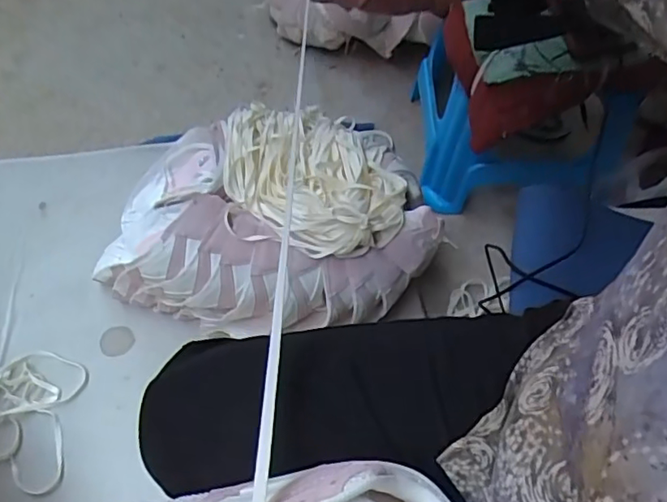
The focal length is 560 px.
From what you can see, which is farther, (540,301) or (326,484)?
(540,301)

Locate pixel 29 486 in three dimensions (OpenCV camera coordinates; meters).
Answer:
(-0.396, 0.307, 0.727)

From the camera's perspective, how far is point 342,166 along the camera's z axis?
77.8 centimetres

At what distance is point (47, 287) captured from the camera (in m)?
0.879

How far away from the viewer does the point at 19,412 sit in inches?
30.39

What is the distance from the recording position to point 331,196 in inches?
27.39

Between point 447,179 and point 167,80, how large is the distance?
0.616 meters

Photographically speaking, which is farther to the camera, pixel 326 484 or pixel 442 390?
pixel 442 390

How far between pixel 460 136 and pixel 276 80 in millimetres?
451

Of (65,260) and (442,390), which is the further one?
(65,260)

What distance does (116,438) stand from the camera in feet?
2.484

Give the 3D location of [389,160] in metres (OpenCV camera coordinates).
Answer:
(0.080, -0.131, 0.815)

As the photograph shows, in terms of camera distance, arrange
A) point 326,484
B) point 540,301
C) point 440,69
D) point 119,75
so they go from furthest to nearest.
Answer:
point 119,75 → point 440,69 → point 540,301 → point 326,484

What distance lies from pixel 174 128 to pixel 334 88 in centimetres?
33.4

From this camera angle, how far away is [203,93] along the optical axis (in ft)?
3.728

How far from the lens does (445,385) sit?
0.378 metres

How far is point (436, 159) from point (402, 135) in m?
0.319

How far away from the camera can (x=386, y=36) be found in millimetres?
1054

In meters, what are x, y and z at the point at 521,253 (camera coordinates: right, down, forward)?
(0.183, 0.002, 0.553)

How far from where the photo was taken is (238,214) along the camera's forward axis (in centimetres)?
76.1

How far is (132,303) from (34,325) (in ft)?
0.510

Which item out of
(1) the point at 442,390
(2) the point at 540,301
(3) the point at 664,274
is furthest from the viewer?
(2) the point at 540,301

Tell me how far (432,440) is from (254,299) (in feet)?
1.346
